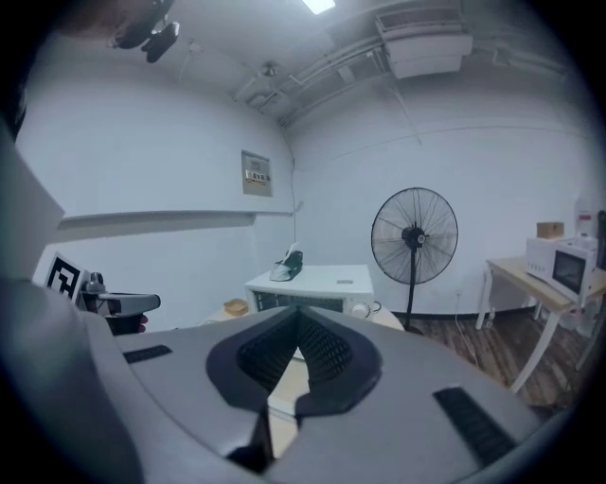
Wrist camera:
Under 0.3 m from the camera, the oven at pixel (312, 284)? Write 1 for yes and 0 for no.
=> 0
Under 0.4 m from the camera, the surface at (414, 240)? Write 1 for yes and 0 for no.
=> 0
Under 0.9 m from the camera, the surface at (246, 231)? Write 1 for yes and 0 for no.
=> 0
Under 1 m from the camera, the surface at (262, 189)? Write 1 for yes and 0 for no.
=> 0
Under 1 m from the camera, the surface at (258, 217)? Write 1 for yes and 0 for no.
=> 0
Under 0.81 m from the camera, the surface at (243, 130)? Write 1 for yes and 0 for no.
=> 0
